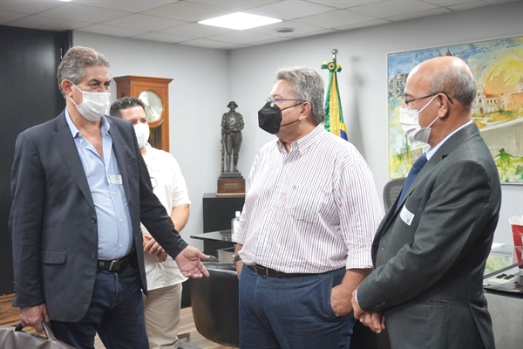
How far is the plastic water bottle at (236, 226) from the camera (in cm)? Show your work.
Endpoints: (237, 210), (232, 241)
Physical span ~ 21.6 cm
Span in pixels = sqrt((237 - 232)**2 + (241 - 210)**2) = 31 px
Focal length ~ 580 px
Depth = focal length * physical span / span in pixels = 580 * 21.6 / 31 = 404.1 cm
